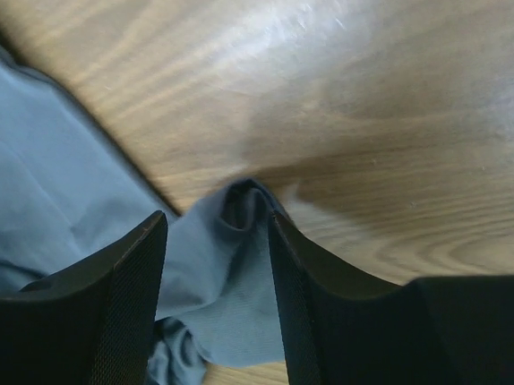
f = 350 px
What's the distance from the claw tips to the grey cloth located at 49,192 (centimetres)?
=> Close to 18.1cm.
